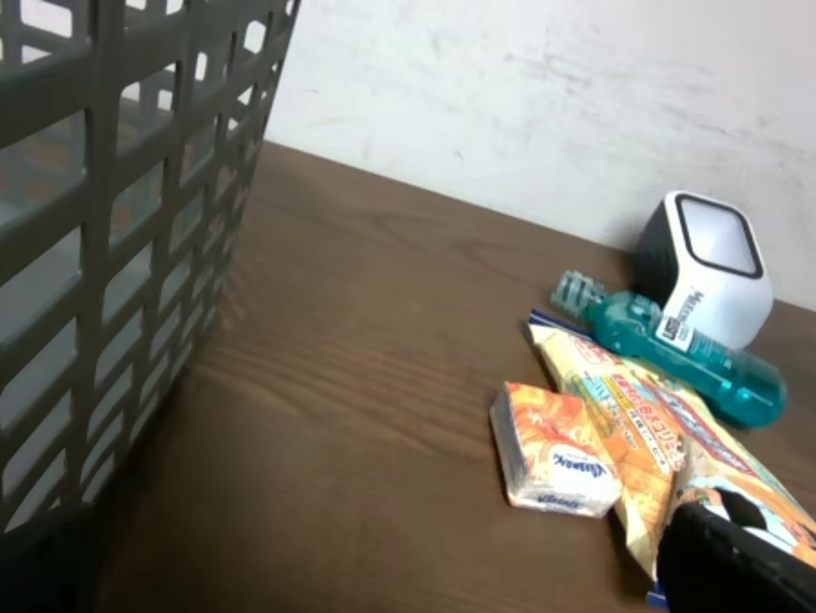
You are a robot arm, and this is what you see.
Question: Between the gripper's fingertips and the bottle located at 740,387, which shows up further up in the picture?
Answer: the bottle located at 740,387

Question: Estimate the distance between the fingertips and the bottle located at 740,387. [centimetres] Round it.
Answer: 40cm

